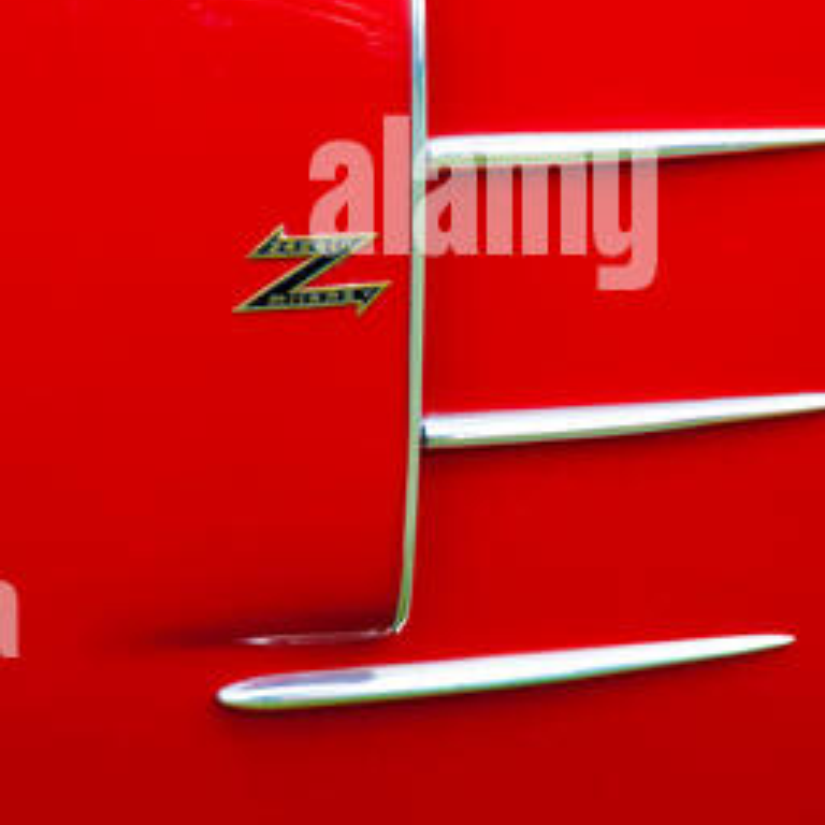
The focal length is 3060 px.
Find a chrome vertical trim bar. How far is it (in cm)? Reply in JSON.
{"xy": [414, 265], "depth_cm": 143.9}
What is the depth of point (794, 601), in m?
1.528
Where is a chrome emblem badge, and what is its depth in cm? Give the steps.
Position in the image: (310, 272)
Edge pixels: (236, 307), (388, 285)
Apparent span = sqrt((388 - 236)^2 + (307 - 285)^2) = 154 px
Physical span: about 7.2 cm
Depth = focal length * physical span / apparent span = 3060 * 7.2 / 154 = 143.1 cm
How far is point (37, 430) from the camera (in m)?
1.446
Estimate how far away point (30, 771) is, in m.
1.483
